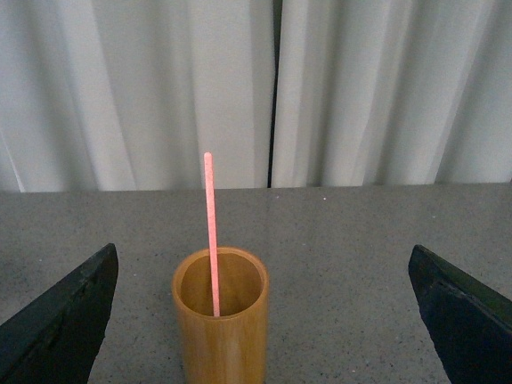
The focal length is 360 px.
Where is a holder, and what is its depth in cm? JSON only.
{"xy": [220, 348], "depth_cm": 27.2}
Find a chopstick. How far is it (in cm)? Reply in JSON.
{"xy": [211, 232], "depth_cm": 31.2}
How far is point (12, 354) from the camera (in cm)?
6.1
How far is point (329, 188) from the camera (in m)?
0.650
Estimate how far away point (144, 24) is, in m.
0.522
